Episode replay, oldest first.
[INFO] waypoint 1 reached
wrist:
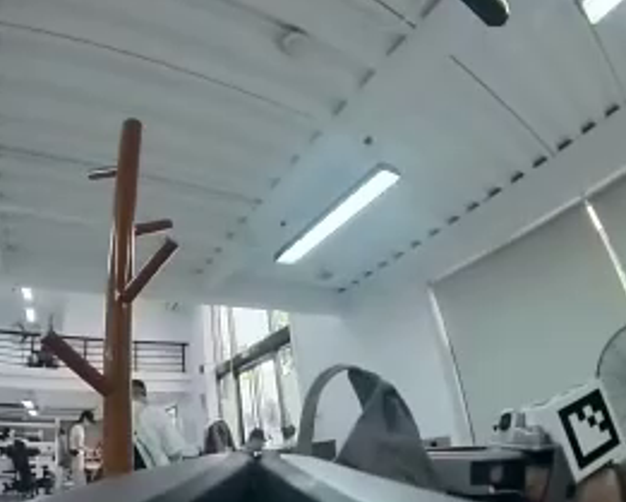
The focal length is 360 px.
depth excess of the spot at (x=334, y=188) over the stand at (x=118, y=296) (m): 2.35
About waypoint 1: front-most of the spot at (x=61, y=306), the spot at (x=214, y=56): spot at (x=214, y=56)
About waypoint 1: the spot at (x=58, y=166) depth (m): 1.88
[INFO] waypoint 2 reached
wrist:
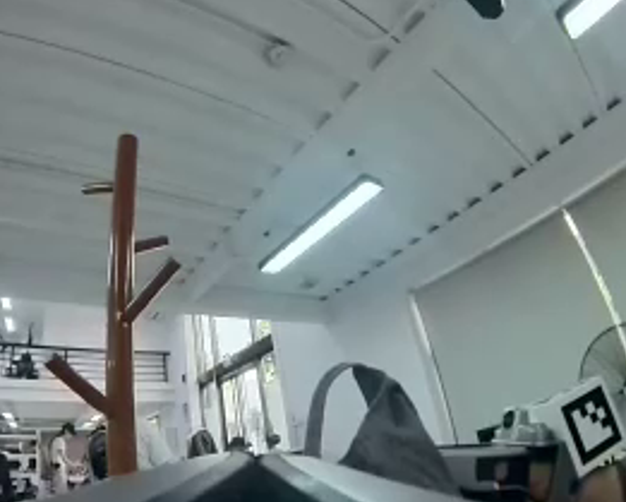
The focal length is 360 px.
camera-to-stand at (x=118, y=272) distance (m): 0.40
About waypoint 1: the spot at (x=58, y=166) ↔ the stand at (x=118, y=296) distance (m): 2.09
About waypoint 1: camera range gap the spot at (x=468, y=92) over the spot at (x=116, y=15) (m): 0.86
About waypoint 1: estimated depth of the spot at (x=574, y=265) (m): 2.87
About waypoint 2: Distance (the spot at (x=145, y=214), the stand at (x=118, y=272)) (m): 2.24
